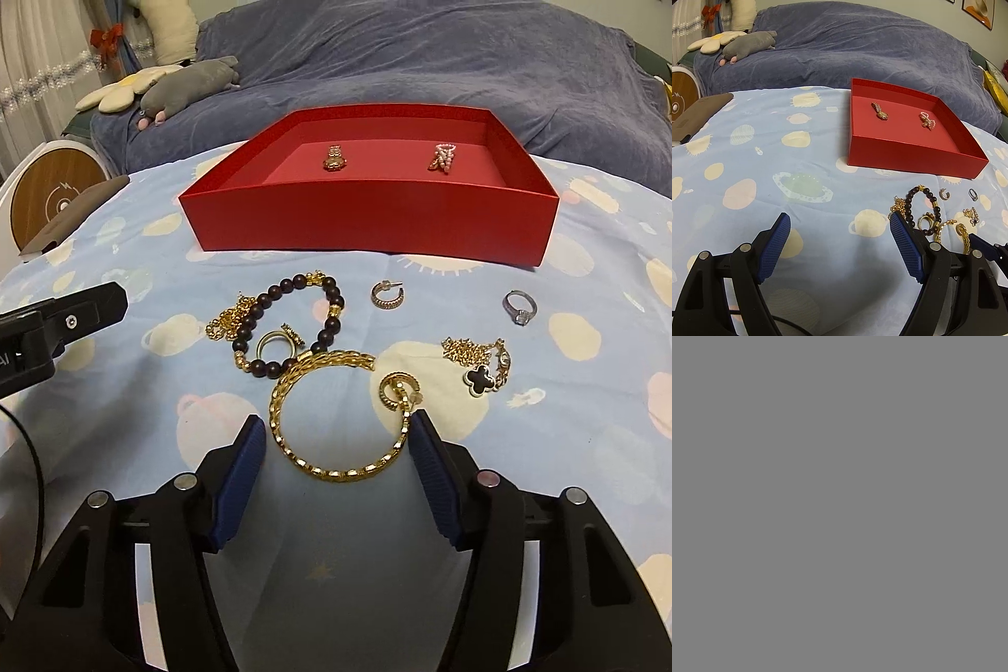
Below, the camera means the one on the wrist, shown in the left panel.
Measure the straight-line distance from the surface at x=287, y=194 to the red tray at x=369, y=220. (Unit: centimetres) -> 5.0
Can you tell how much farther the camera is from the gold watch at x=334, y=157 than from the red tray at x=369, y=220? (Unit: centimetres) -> 12.0
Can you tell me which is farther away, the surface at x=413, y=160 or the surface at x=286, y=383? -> surface at x=413, y=160
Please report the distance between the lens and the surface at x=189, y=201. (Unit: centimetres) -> 18.8
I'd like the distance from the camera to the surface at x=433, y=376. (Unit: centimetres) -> 13.6
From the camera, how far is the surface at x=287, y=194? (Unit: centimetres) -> 17.1
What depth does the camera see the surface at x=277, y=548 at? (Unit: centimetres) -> 9.7
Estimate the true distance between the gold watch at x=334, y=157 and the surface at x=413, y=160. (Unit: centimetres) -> 8.3
